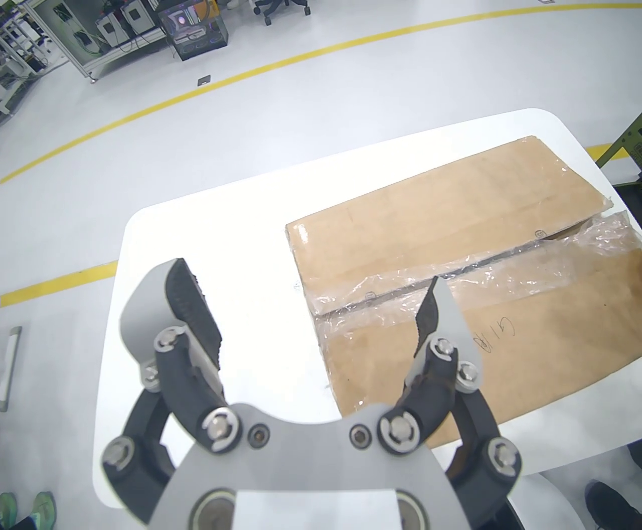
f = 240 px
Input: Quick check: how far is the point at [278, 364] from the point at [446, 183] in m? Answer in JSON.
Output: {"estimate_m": 0.34}
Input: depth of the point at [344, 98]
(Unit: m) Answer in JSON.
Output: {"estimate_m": 1.51}
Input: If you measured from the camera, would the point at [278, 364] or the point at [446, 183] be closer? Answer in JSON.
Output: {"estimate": "point at [446, 183]"}
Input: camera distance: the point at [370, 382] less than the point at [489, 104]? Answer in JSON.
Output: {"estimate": true}
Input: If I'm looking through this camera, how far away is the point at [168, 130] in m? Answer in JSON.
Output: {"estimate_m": 1.72}
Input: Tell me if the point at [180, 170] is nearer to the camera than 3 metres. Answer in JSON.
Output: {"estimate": true}
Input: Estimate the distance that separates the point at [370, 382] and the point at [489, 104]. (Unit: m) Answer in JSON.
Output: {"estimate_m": 1.78}
